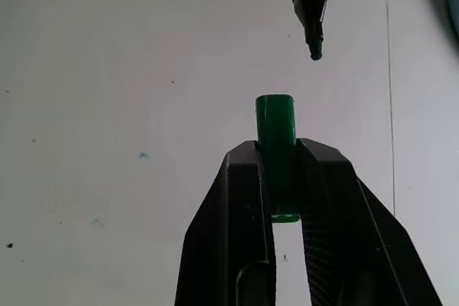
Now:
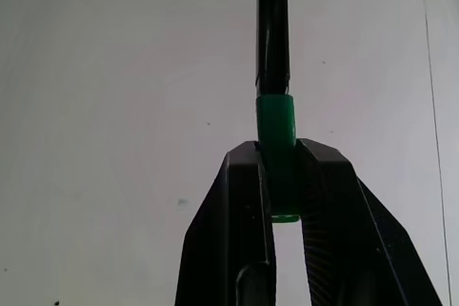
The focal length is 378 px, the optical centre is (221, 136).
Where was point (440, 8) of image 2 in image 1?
out of view
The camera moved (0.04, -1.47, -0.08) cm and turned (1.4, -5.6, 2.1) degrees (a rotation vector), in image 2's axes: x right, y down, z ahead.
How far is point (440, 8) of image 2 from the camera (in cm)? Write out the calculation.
Match in image 1: out of view, so can't triangulate
Depth by eye ≈ 38.6 cm
